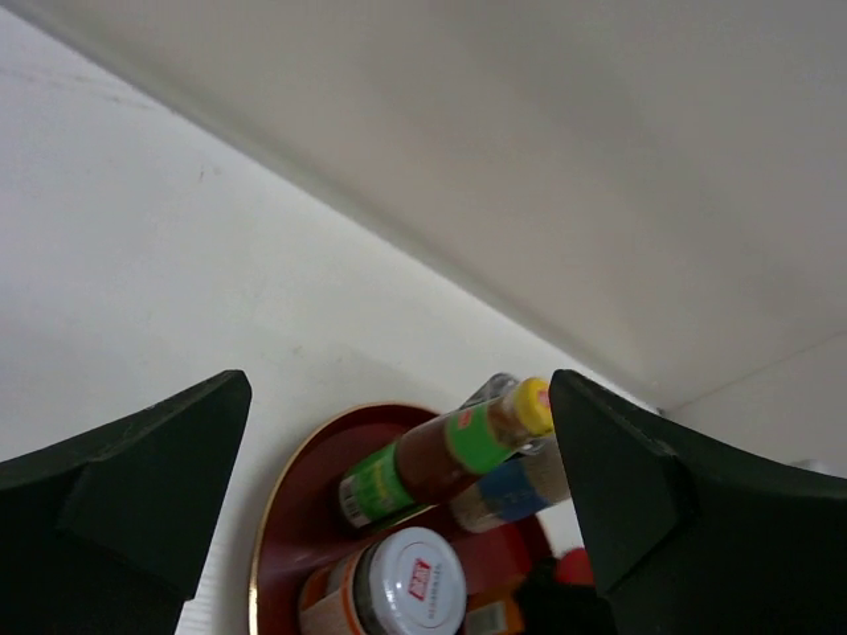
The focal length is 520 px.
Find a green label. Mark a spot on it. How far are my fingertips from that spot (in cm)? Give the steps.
Where the fingertips would meet: pixel (397, 382), depth ≈ 14.9 cm
Green label: pixel (372, 492), depth ≈ 34.8 cm
Ahead = object depth − fingertip depth = 34.8 − 14.9 = 19.9 cm
Right of the fingertips ≈ -2.3 cm
Down from the fingertips ≈ 9.7 cm
Straight-line distance = √(ahead² + right² + down²) = √(19.9² + (-2.3)² + 9.7²) = 22.3 cm
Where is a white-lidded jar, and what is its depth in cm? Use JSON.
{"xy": [401, 585], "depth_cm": 27.6}
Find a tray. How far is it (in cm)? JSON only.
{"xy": [301, 536], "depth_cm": 35.4}
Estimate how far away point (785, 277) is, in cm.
67.8
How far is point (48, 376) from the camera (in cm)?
30.9
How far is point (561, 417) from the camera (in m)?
0.139
